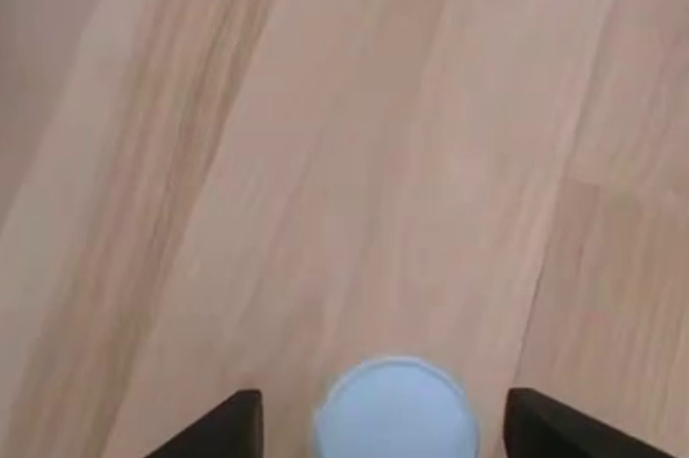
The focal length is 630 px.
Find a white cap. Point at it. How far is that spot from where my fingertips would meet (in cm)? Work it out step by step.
Where the fingertips would meet: at (389, 425), depth ≈ 10.9 cm
White cap: at (393, 421), depth ≈ 10.0 cm
Forward = object depth - fingertip depth = 10.0 - 10.9 = -0.9 cm
Right of the fingertips ≈ 0.0 cm
Down from the fingertips ≈ -0.2 cm
Straight-line distance = √(forward² + right² + down²) = √((-0.9)² + 0.0² + (-0.2)²) = 0.9 cm
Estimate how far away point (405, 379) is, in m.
0.104
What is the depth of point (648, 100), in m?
0.185
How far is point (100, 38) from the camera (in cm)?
18.1
